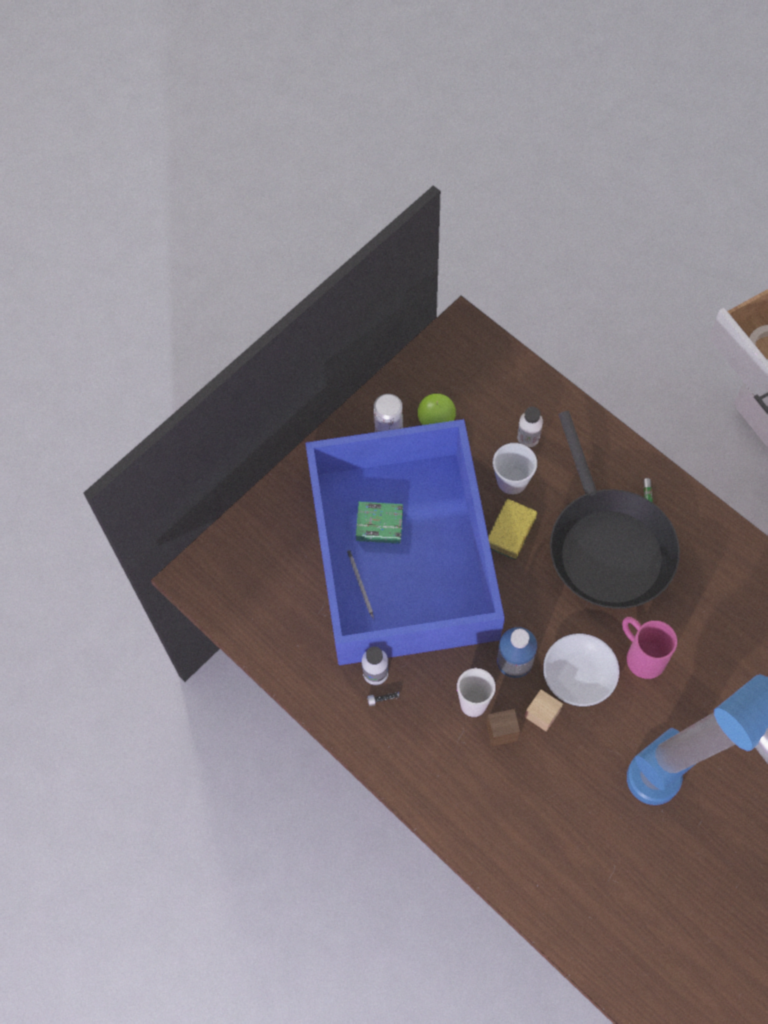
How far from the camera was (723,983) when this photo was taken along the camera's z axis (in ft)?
7.480

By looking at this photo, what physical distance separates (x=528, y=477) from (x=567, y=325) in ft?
4.143

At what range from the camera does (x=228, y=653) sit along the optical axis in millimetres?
2530

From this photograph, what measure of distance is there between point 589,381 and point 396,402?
1.210 meters

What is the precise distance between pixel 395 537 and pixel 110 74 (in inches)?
87.30

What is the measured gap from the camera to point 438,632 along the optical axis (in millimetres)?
2435

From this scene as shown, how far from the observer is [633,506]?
2609mm

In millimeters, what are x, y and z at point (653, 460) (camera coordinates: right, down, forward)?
(524, -100, 2673)

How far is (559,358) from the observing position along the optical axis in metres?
3.694

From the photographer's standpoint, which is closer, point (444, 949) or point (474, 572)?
point (474, 572)

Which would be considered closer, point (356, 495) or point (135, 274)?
point (356, 495)

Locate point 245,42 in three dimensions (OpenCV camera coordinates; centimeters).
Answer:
(-41.9, -142.1, 416.1)

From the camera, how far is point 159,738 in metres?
3.291

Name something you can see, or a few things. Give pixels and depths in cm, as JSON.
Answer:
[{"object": "cube", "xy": [543, 710], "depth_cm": 242.7}, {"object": "cup", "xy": [475, 691], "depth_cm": 247.8}]

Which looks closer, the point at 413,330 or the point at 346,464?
the point at 346,464

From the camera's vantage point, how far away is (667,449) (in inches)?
140.86

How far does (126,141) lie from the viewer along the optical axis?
13.180ft

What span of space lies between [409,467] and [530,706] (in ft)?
1.761
